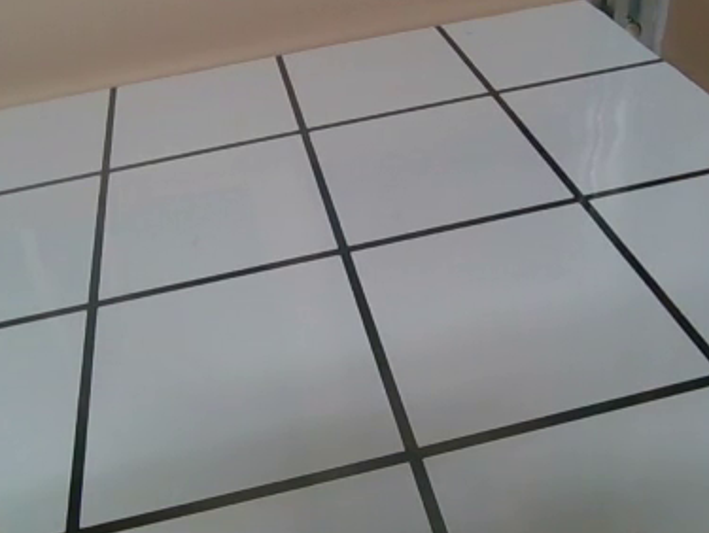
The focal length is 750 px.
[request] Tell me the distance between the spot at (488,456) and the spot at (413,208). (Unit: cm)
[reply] 12.5
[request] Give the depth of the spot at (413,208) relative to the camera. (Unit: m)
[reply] 0.314
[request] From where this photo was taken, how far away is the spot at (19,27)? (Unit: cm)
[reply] 43.6
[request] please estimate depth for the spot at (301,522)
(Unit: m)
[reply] 0.207
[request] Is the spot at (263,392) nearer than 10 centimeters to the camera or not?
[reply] no
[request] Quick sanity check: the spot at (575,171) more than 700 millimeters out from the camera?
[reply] no
